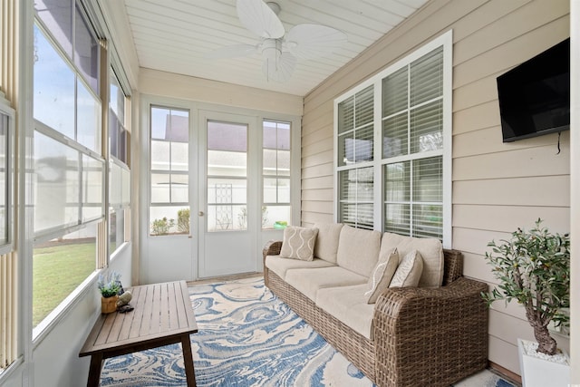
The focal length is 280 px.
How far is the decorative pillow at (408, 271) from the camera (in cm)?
208.4
